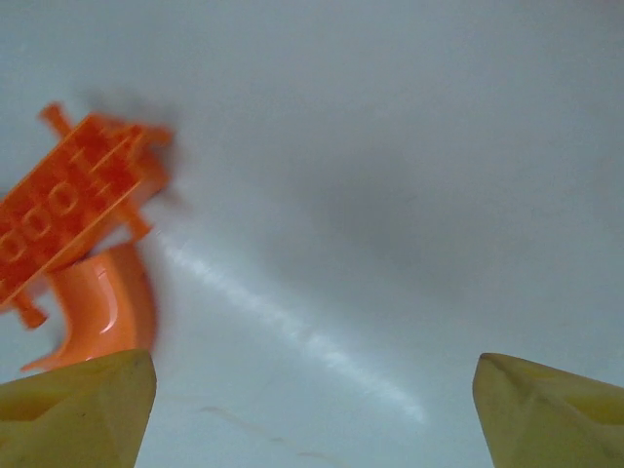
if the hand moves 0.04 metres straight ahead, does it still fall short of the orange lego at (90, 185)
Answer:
yes
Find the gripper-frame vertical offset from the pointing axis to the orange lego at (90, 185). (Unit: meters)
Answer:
up by 0.023
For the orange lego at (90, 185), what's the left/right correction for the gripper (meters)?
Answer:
left by 0.086
